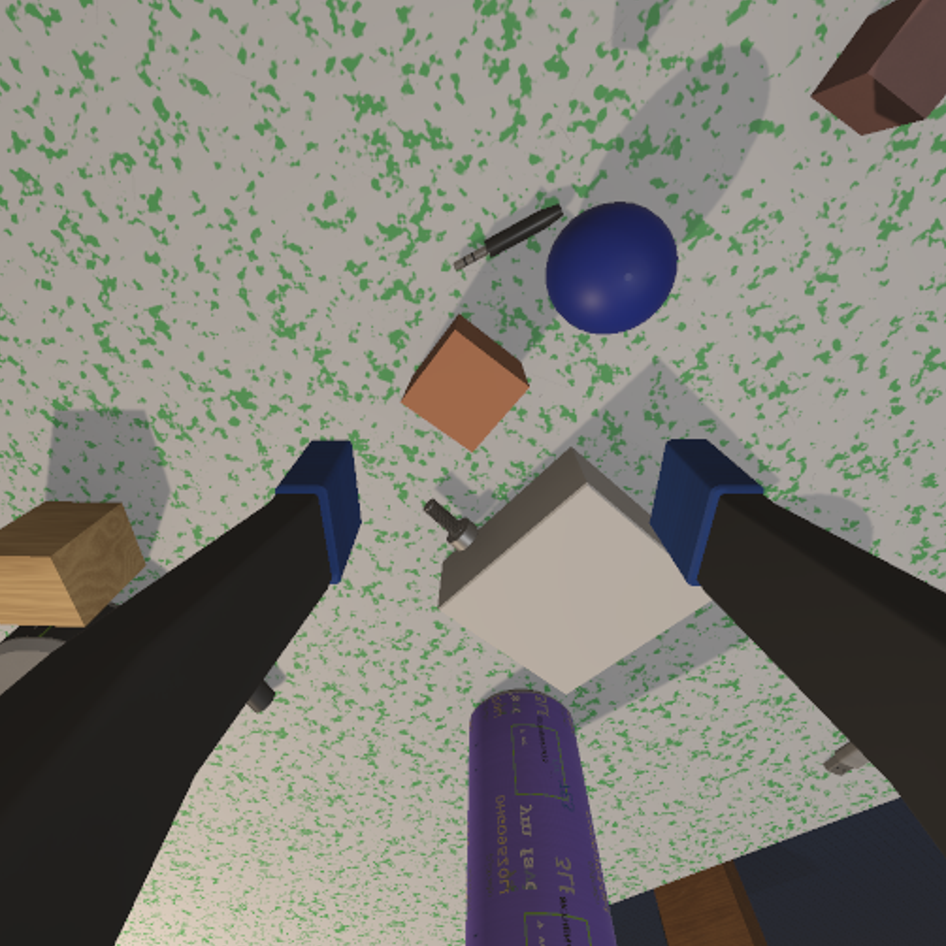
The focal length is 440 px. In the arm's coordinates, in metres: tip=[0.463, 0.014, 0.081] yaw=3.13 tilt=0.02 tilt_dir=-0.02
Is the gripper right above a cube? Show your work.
Cube: at (466, 385)
Going straight down, the gripper lands at: (497, 406)
Offset right in the image ≈ -0.011 m
Offset up in the image ≈ 0.009 m
Image right, in the arm's axes = (cos(yaw), sin(yaw)) = (cos(3.13), sin(3.13)) = (-1.000, 0.012)
Image up, in the arm's axes = (-sin(yaw), cos(yaw)) = (-0.012, -1.000)
Move = offset right × image right + offset up × image up = -0.011 × (-1.000, 0.012) + 0.009 × (-0.012, -1.000) = (0.011, -0.009) m
Goal = tip + move = (0.463, 0.014) + (0.011, -0.009) = (0.474, 0.005) m
Length of the move = √(0.011² + (-0.009)²) = 0.014 m
Lined up (within 0.02 m)? 0.014 < 0.02, so yes
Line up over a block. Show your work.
Block: at (55, 564)
Going straight down, the gripper lands at: (497, 406)
Offset right in the image ≈ -0.190 m
Offset up in the image ≈ -0.071 m
Image right, in the arm's axes = (cos(yaw), sin(yaw)) = (cos(3.13), sin(3.13)) = (-1.000, 0.012)
Image up, in the arm's axes = (-sin(yaw), cos(yaw)) = (-0.012, -1.000)
Move = offset right × image right + offset up × image up = -0.190 × (-1.000, 0.012) + (-0.071) × (-0.012, -1.000) = (0.191, 0.069) m
Goal = tip + move = (0.463, 0.014) + (0.191, 0.069) = (0.654, 0.083) m
Length of the move = √(0.191² + 0.069²) = 0.203 m
Lined up already (within 0.02 m)? 0.203 ≥ 0.02, so no
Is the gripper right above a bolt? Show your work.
Bolt: at (456, 526)
Going straight down, the gripper lands at: (497, 406)
Offset right in the image ≈ -0.017 m
Offset up in the image ≈ -0.071 m
Image right, in the arm's axes = (cos(yaw), sin(yaw)) = (cos(3.13), sin(3.13)) = (-1.000, 0.012)
Image up, in the arm's axes = (-sin(yaw), cos(yaw)) = (-0.012, -1.000)
Move = offset right × image right + offset up × image up = -0.017 × (-1.000, 0.012) + (-0.071) × (-0.012, -1.000) = (0.018, 0.071) m
Goal = tip + move = (0.463, 0.014) + (0.018, 0.071) = (0.481, 0.085) m
Length of the move = √(0.018² + 0.071²) = 0.073 m
Lined up (within 0.02 m)? 0.073 ≥ 0.02, so no
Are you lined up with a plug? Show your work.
Plug: at (513, 234)
Going straight down, the gripper lands at: (497, 406)
Offset right in the image ≈ 0.005 m
Offset up in the image ≈ 0.058 m
Image right, in the arm's axes = (cos(yaw), sin(yaw)) = (cos(3.13), sin(3.13)) = (-1.000, 0.012)
Image up, in the arm's axes = (-sin(yaw), cos(yaw)) = (-0.012, -1.000)
Move = offset right × image right + offset up × image up = 0.005 × (-1.000, 0.012) + 0.058 × (-0.012, -1.000) = (-0.006, -0.058) m
Goal = tip + move = (0.463, 0.014) + (-0.006, -0.058) = (0.457, -0.044) m
Length of the move = √((-0.006)² + (-0.058)²) = 0.058 m
Lined up (within 0.02 m)? 0.058 ≥ 0.02, so no
